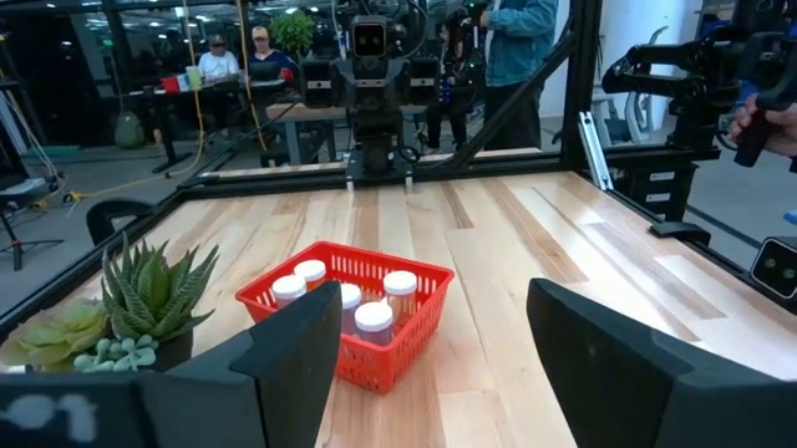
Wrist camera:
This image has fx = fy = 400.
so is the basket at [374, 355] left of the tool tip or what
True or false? true
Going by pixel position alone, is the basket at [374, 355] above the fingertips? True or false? false
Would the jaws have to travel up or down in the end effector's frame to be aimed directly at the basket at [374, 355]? down
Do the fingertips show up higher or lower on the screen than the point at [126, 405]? higher
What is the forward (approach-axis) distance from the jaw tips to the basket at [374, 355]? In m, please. 0.132 metres
